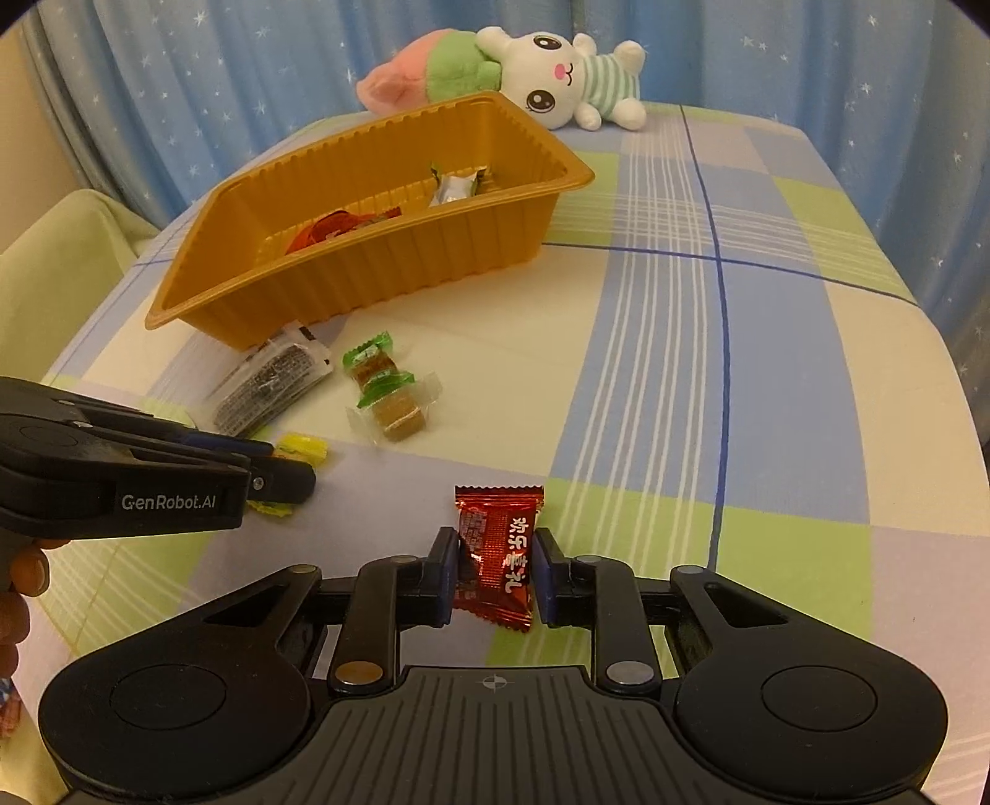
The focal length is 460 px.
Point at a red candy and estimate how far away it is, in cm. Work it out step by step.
Location: (499, 548)
Endpoints: (498, 624), (499, 487)
Apparent size = sqrt((499 - 498)**2 + (624 - 487)**2) = 137 px
Actual size ~ 4.6 cm
Depth = focal length * actual size / apparent size = 460 * 4.6 / 137 = 15.4 cm
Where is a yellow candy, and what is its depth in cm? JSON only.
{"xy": [304, 448], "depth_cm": 20.8}
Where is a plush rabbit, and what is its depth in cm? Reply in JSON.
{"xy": [545, 81], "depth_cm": 38.0}
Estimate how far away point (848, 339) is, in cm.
20.8
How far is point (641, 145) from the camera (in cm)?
38.7
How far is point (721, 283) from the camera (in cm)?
24.8
